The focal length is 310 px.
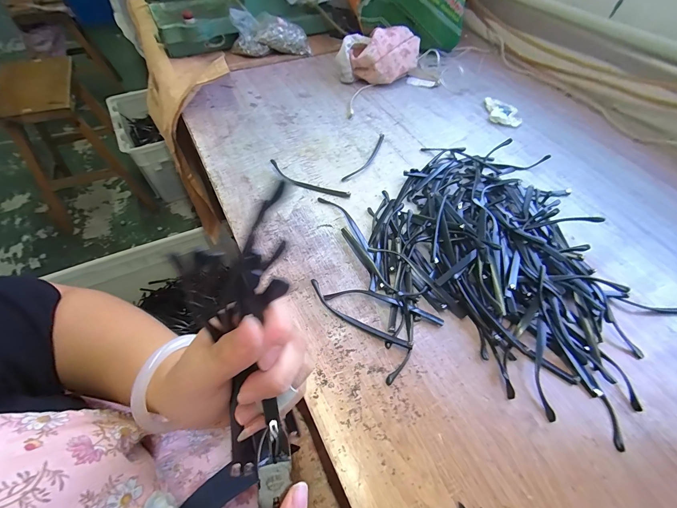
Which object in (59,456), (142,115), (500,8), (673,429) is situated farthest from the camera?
(142,115)

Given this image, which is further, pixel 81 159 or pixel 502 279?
pixel 81 159

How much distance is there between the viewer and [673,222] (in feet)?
1.507

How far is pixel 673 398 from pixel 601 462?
117 mm

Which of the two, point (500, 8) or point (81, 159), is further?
point (81, 159)

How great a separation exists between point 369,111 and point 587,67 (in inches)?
19.08

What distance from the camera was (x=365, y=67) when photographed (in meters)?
0.617

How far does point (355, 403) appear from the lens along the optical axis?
30.0 centimetres

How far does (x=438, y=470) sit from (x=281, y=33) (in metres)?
0.833

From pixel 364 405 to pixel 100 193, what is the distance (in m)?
1.726

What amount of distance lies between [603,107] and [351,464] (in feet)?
2.738

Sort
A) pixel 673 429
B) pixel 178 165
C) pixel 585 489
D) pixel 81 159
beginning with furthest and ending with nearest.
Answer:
pixel 81 159 > pixel 178 165 > pixel 673 429 > pixel 585 489

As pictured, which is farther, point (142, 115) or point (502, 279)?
point (142, 115)

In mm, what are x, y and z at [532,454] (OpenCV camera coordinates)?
(179, 185, 282)

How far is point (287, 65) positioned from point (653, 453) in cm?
86.1

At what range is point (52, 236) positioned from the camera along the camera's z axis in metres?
1.354

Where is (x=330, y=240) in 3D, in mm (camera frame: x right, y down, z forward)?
(-11, -19, 416)

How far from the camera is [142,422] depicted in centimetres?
21.5

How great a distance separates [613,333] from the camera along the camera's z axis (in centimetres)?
35.0

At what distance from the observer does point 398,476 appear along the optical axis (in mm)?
269

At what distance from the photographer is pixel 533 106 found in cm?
62.4

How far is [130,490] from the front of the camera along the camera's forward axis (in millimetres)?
185

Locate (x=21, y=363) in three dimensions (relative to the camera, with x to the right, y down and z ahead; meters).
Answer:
(-0.216, 0.075, 0.209)
